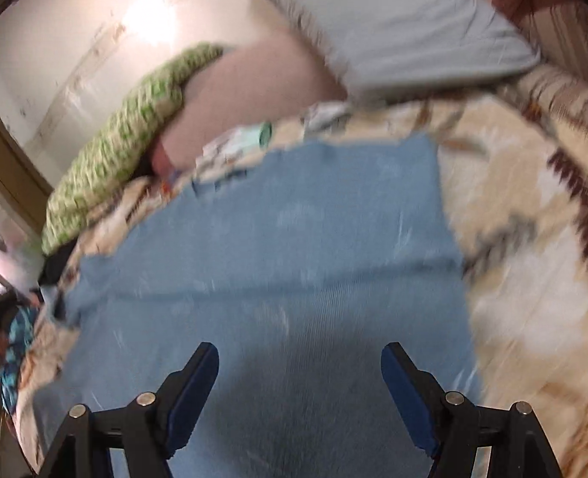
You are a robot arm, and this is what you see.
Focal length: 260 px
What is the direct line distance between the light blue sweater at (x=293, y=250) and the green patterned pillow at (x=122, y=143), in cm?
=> about 52.7 centimeters
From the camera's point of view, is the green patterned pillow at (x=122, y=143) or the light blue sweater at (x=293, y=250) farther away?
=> the green patterned pillow
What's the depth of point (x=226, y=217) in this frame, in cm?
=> about 32.1 centimeters
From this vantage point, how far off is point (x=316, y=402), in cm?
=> about 12.9 centimeters
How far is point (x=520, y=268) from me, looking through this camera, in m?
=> about 0.131 meters
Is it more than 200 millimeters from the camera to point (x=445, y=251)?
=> no
